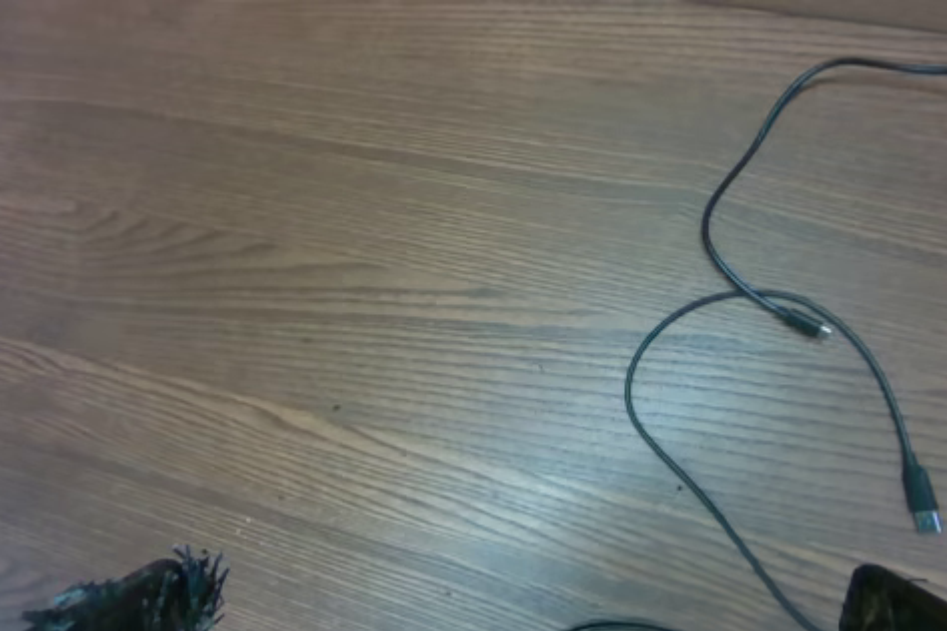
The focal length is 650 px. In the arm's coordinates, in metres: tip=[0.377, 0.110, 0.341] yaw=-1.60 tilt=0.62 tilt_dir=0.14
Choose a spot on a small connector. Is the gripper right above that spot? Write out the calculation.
Small connector: at (799, 319)
Going straight down, the gripper lands at: (591, 504)
Gap right in the picture ≈ 0.141 m
Gap up in the picture ≈ 0.123 m
Picture right, in the arm's axes = (cos(yaw), sin(yaw)) = (cos(-1.60), sin(-1.60)) = (-0.029, -1.000)
Picture up, in the arm's axes = (-sin(yaw), cos(yaw)) = (1.000, -0.029)
Move = gap right × picture right + gap up × picture up = 0.141 × (-0.029, -1.000) + 0.123 × (1.000, -0.029) = (0.119, -0.145) m
Target = tip + move = (0.377, 0.110) + (0.119, -0.145) = (0.496, -0.035) m
Distance to move = √(0.119² + (-0.145)²) = 0.188 m
Lined up (within 0.02 m)? 0.188 ≥ 0.02, so no
